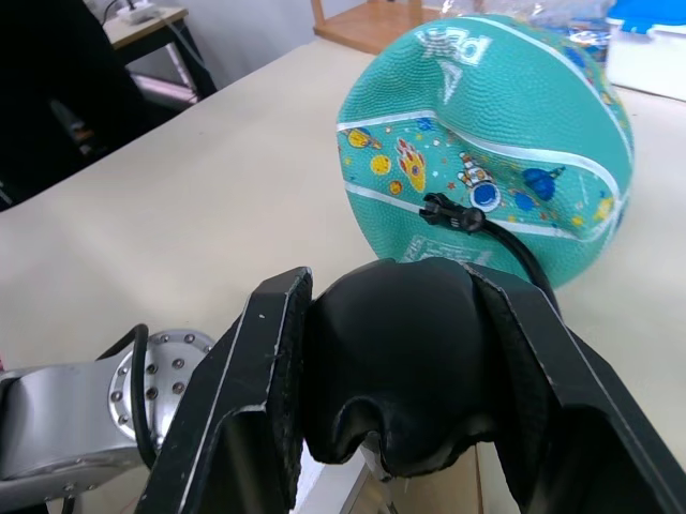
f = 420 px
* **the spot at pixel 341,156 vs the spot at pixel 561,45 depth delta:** 7.9 centimetres
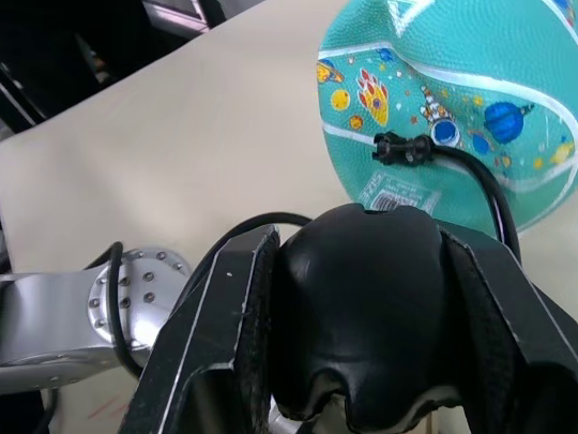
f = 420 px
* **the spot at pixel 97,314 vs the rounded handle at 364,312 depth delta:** 15.7 centimetres
